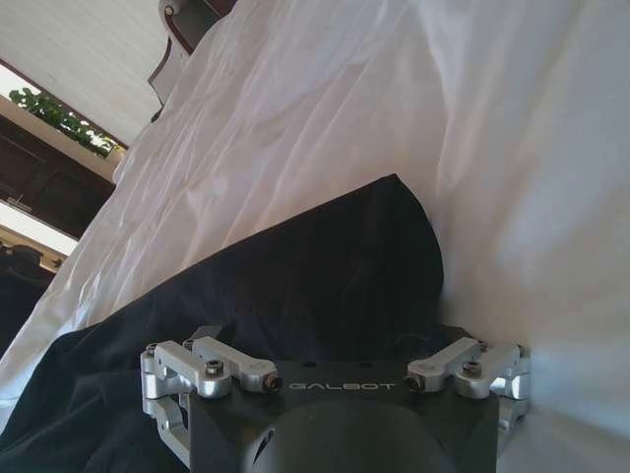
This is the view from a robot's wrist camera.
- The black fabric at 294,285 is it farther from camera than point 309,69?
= nope
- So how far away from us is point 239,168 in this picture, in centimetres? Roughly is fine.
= 41
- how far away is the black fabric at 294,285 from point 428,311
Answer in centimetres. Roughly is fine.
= 8
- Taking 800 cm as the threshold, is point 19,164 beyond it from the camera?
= nope
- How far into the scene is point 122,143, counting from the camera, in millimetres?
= 4359
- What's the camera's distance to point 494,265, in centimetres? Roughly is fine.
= 16
